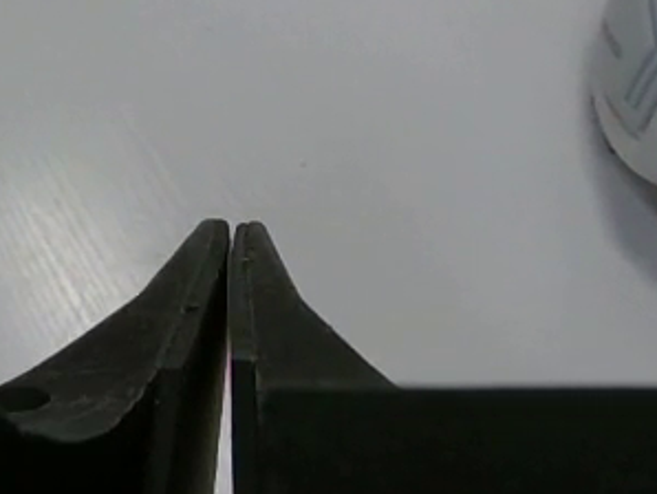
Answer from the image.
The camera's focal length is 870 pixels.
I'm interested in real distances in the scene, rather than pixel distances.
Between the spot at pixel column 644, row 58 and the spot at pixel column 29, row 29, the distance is 25.3 cm.
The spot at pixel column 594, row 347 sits 34.2 cm from the camera.
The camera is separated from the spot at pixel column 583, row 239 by 35.9 cm.
